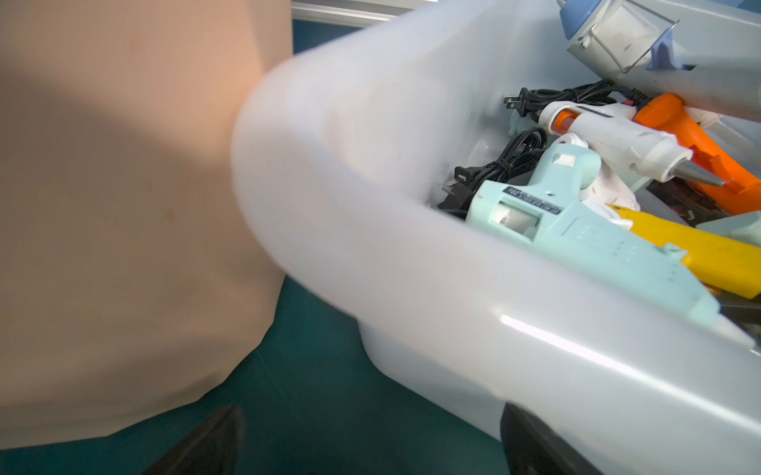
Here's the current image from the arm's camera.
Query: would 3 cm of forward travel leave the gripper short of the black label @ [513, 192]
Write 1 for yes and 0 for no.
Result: 1
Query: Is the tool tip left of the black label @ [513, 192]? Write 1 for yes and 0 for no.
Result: 1
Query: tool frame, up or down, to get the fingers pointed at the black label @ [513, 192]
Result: up
